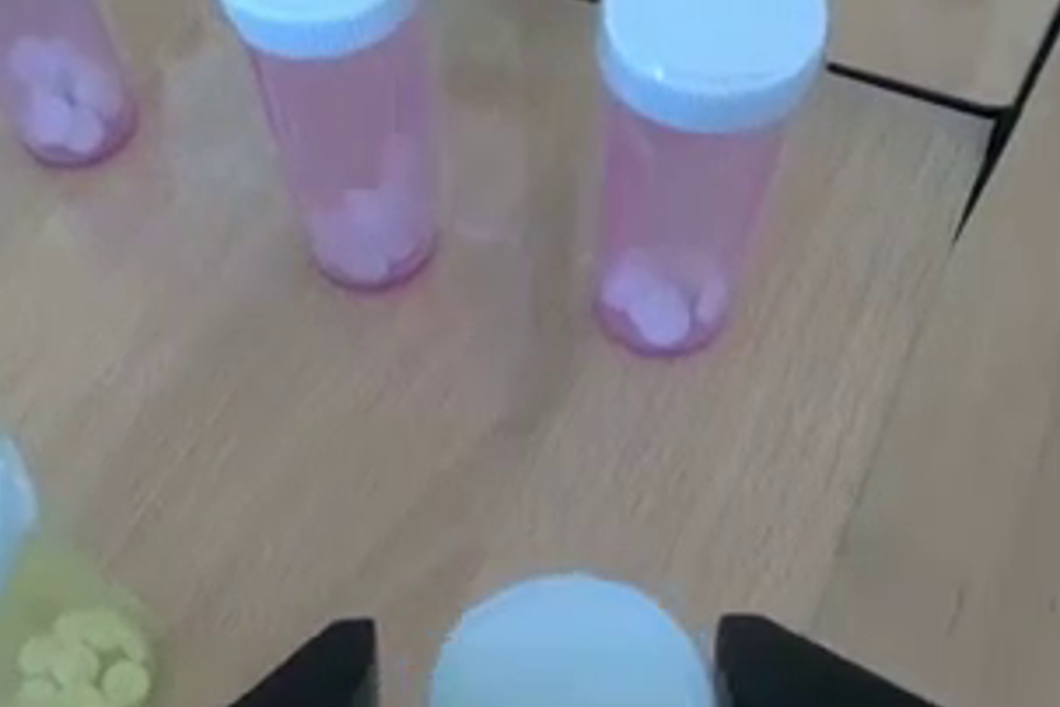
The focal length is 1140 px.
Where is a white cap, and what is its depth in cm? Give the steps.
Position in the image: (715, 5)
Edge pixels: (603, 33), (827, 33)
Span in pixels = 827 - 603 = 224 px
Actual span ≈ 2.7 cm
Distance from the camera = focal length · actual span / span in pixels = 1140 · 2.7 / 224 = 13.7 cm
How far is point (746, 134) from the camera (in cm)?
13.8
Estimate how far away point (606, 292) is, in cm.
18.0
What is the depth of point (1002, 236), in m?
0.364
